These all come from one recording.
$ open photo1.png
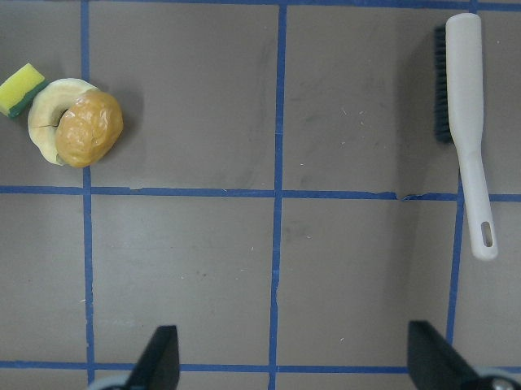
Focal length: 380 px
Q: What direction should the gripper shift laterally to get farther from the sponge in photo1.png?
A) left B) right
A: B) right
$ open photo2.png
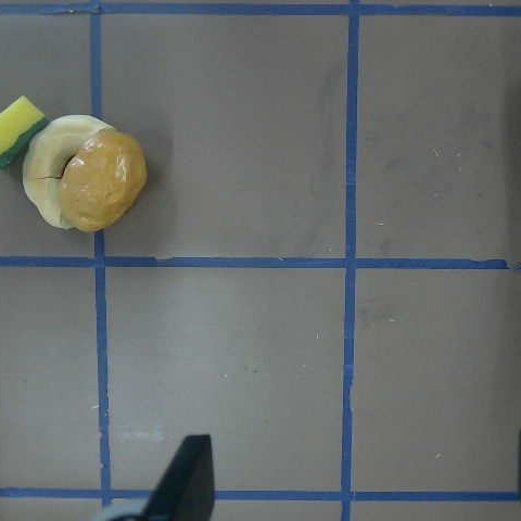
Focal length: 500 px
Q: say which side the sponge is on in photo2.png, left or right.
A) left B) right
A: A) left
